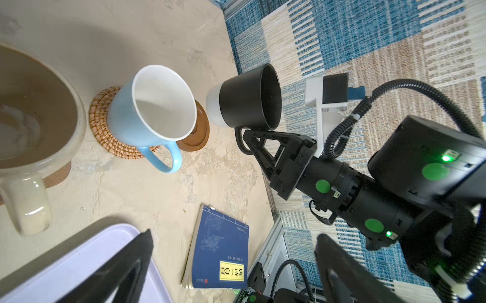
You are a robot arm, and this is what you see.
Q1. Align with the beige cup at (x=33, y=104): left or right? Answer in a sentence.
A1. Relative to the end effector, the beige cup at (x=33, y=104) falls on the left.

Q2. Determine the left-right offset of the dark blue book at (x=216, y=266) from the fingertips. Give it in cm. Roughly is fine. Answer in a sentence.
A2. To line the gripper up with the dark blue book at (x=216, y=266), it needs to move 3 centimeters to the left.

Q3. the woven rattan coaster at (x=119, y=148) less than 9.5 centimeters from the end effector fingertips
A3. No

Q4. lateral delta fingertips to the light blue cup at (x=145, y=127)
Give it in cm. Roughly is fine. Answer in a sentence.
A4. Centering the tool tip on the light blue cup at (x=145, y=127) calls for a sideways translation of 9 centimeters to the left.

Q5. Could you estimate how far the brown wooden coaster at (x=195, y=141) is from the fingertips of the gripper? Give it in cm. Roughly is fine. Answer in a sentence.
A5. From the end effector fingertips to the brown wooden coaster at (x=195, y=141) it is 28 centimeters.

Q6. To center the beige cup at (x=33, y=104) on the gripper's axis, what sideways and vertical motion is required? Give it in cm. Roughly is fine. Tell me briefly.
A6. You'd move 19 centimeters to the left and 5 centimeters up.

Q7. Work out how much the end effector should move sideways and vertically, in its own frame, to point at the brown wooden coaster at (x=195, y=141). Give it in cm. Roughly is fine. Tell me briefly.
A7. You'd move 8 centimeters to the left and 6 centimeters down.

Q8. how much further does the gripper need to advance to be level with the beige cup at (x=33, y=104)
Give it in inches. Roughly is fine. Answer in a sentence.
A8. Projected onto the approach axis, the distance from the fingertips to the beige cup at (x=33, y=104) comes to 4 inches.

